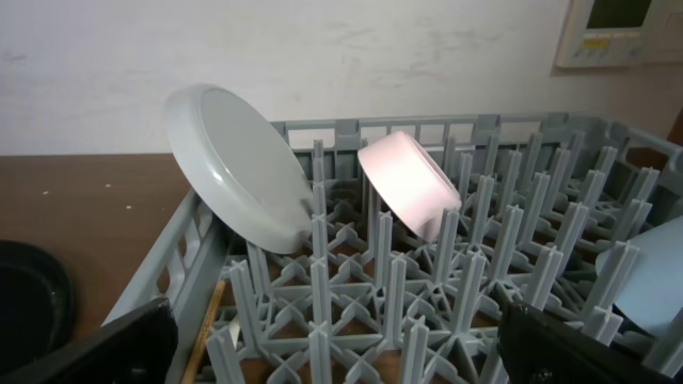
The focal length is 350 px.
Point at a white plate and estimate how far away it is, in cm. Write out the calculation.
Position in the image: (240, 166)
Endpoints: (177, 91), (302, 241)
Apparent size = √((302 - 177)² + (241 - 91)²) = 195 px
True size ≈ 16.3 cm
Depth = focal length · true size / apparent size = 350 · 16.3 / 195 = 29.3 cm
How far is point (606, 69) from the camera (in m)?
0.565
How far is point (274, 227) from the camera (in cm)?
28.0
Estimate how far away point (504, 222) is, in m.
0.285
